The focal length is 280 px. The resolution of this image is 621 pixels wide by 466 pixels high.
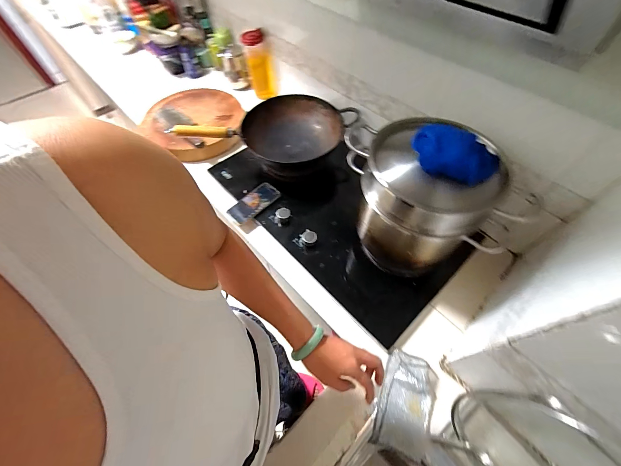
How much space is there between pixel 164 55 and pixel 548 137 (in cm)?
145.2

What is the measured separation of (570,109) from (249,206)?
756 millimetres

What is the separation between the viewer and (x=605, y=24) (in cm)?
33.3

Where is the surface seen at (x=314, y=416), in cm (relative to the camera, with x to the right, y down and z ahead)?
(0.8, 39.3, 59.0)

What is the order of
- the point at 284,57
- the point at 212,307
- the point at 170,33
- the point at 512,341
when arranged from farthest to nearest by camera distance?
1. the point at 170,33
2. the point at 284,57
3. the point at 512,341
4. the point at 212,307

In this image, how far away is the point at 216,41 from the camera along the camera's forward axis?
1186mm

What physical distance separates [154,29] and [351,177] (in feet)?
3.607

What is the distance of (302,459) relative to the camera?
0.545 metres

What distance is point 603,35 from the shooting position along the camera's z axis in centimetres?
35.0

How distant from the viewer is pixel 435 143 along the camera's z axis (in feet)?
1.648

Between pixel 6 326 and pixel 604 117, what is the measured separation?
0.789m

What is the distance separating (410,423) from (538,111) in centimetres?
68.2

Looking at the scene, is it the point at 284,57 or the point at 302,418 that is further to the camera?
the point at 284,57

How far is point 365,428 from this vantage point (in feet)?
1.847

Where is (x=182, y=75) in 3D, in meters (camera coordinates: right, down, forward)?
(-0.606, -0.743, 1.301)

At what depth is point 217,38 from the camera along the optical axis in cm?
117.8

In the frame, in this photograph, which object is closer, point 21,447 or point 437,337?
point 21,447

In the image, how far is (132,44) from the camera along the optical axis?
4.706 feet

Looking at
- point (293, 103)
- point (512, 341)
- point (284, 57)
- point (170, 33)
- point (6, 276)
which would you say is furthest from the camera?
point (170, 33)

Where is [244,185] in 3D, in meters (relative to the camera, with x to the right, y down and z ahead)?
(-0.222, -0.157, 0.920)

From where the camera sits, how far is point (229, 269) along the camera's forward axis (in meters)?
0.412

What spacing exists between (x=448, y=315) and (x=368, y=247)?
0.258 meters

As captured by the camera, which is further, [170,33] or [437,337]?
[170,33]
